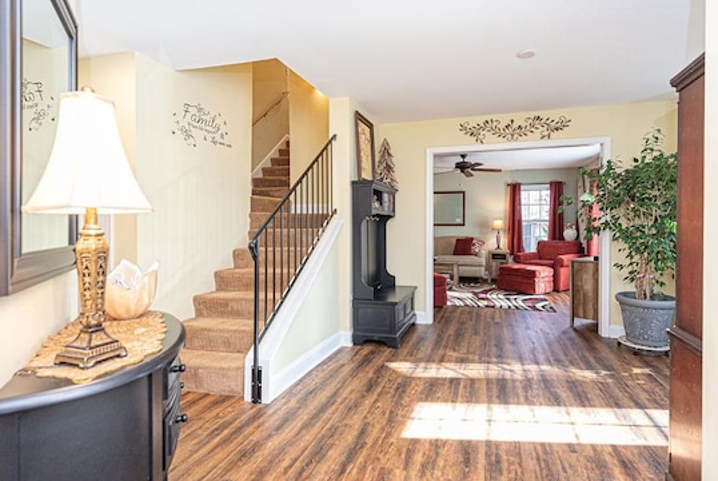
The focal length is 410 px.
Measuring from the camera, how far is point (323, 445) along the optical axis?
7.28 ft

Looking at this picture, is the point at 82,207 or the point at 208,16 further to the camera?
the point at 208,16

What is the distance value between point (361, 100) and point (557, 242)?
5.69 metres

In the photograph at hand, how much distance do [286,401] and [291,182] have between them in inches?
121

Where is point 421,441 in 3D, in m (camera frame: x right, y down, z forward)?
(0.34, 1.09, 2.23)

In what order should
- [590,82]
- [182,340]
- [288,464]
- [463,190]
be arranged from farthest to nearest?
1. [463,190]
2. [590,82]
3. [288,464]
4. [182,340]

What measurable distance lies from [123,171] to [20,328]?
1.58 ft

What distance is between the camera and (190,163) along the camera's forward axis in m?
3.54

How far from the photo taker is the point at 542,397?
9.17 feet

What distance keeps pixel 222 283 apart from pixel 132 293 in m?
2.35

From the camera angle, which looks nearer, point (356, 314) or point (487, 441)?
point (487, 441)

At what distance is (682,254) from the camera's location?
1.68 m

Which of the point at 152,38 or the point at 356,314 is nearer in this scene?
the point at 152,38

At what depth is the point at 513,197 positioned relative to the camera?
9050mm

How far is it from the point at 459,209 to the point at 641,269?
5693 mm

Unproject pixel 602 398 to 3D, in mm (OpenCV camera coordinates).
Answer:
(1675, 1084, 2743)

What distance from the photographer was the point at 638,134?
419 centimetres

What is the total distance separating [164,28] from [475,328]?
4129mm

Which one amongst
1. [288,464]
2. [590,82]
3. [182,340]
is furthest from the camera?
[590,82]

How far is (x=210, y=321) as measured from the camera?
3441mm

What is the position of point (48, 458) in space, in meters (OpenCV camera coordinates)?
(-0.66, 0.46, 0.91)

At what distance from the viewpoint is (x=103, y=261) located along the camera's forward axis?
1.16 meters

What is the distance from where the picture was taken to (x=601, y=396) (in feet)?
9.14
